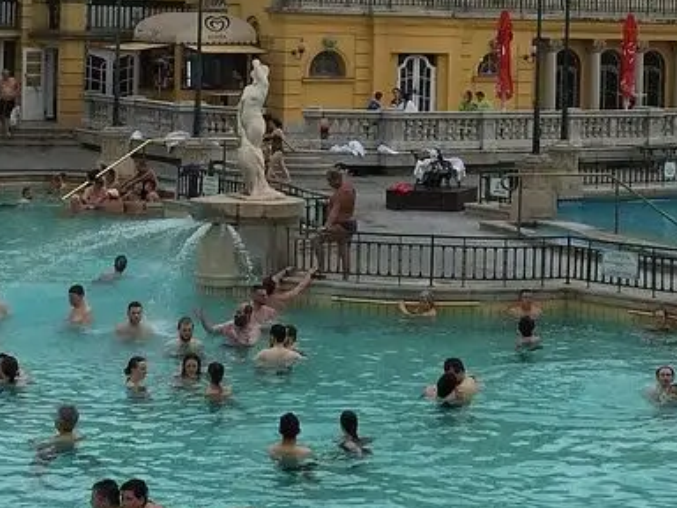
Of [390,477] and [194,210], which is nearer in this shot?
[390,477]

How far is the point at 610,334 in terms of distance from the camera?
2435cm

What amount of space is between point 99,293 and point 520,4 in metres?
24.2

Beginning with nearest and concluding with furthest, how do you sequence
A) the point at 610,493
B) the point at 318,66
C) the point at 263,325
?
the point at 610,493 → the point at 263,325 → the point at 318,66

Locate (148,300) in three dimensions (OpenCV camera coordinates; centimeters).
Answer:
(-270, 65, 2660)

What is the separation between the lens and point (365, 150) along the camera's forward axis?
41112mm

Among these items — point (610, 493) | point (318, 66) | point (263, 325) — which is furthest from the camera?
point (318, 66)

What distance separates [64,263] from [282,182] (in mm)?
5136

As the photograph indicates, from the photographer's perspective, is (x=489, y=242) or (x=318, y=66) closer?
(x=489, y=242)

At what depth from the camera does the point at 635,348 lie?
23368 millimetres

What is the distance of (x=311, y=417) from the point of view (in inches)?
778

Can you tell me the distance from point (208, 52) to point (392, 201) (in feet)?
40.8

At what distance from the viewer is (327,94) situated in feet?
152

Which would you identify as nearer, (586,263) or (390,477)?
(390,477)

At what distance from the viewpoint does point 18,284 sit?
2731 centimetres

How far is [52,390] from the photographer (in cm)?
2088

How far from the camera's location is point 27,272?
2844 cm

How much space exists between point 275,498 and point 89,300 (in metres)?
10.1

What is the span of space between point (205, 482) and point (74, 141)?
100 feet

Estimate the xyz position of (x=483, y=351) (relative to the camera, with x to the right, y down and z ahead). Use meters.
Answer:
(1.83, 1.22, 23.19)

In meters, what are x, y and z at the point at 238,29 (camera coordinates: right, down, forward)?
(-2.48, -5.60, 45.72)

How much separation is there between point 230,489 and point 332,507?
3.45 feet

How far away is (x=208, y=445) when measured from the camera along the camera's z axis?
1863 cm
